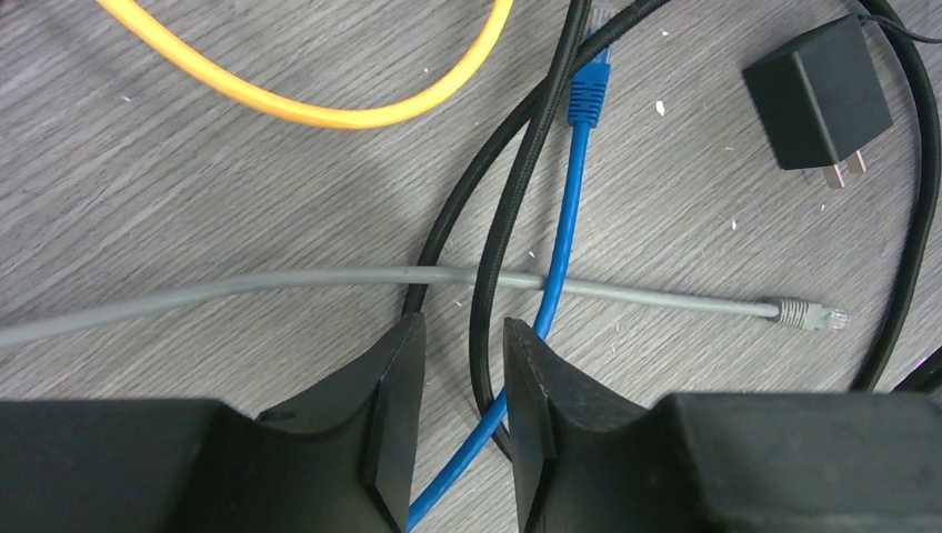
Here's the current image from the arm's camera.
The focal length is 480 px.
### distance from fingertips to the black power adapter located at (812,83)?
around 0.164 metres

